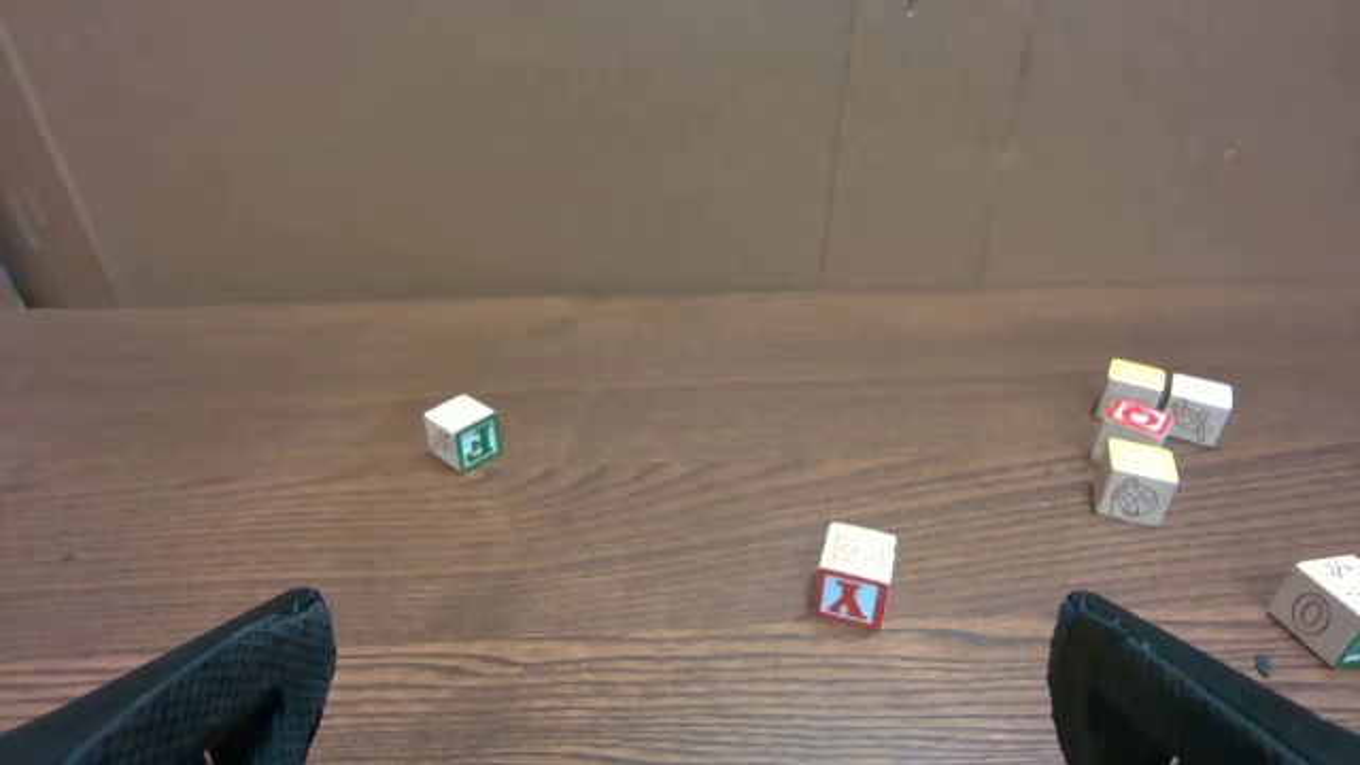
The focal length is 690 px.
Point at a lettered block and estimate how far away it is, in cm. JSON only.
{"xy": [857, 551], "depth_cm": 30.0}
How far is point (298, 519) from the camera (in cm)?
36.2
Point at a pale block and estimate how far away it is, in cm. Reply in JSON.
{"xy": [1201, 396], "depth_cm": 41.0}
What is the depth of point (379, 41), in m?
0.530
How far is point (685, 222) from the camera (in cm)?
60.3
